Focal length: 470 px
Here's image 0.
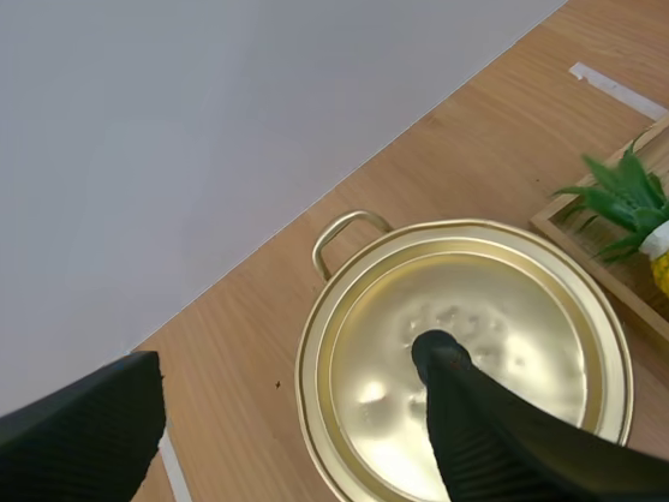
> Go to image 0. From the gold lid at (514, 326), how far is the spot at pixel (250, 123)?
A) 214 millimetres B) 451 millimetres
A
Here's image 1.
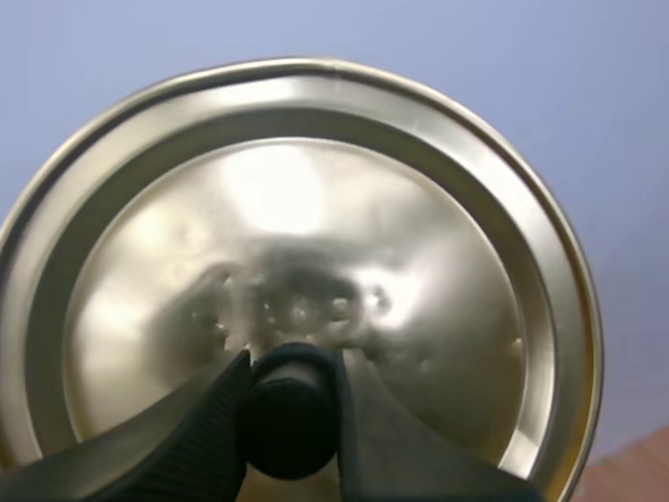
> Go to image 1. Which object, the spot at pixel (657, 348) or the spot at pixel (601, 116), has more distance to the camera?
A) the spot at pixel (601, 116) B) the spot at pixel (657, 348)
B
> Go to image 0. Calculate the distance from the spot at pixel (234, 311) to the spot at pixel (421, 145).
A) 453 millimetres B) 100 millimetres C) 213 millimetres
C
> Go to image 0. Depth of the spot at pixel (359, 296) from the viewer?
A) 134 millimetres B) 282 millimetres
B
